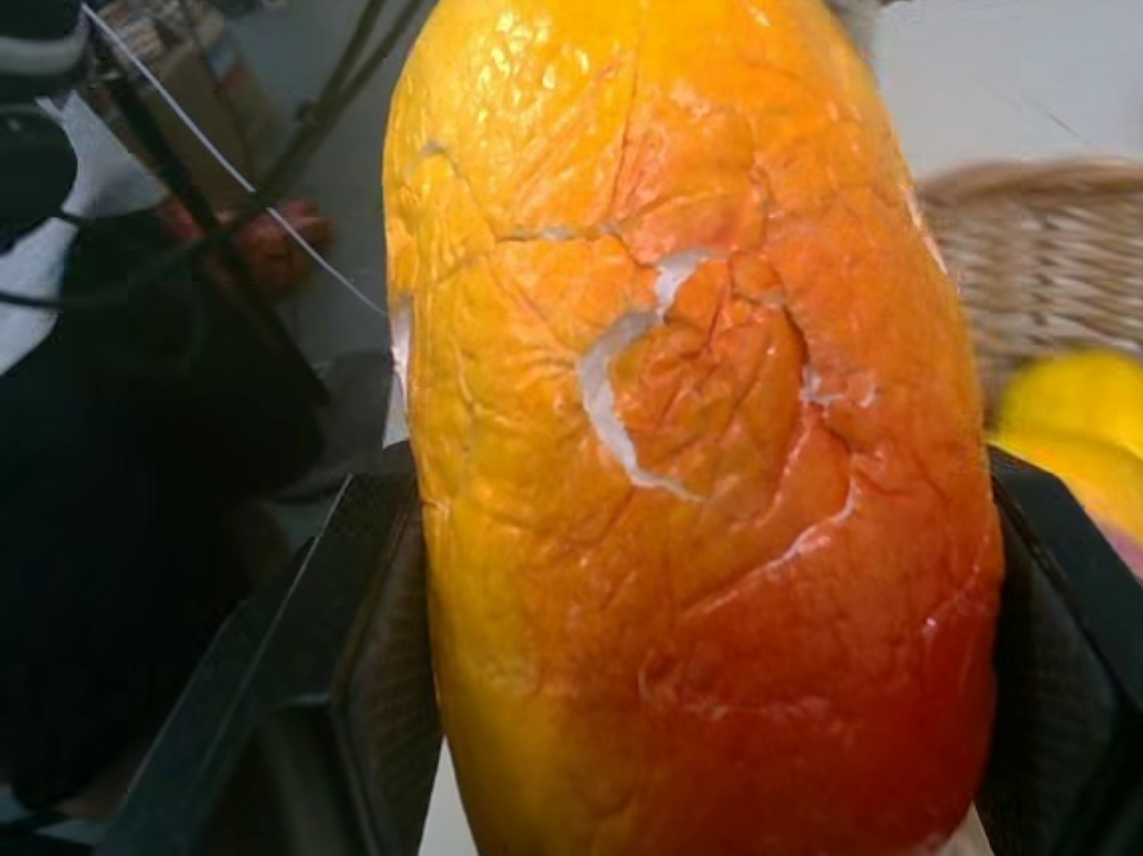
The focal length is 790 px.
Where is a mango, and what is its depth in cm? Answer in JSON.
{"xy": [687, 418], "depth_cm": 5.8}
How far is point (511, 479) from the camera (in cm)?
6.0
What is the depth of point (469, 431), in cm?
6.2
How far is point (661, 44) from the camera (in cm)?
6.2
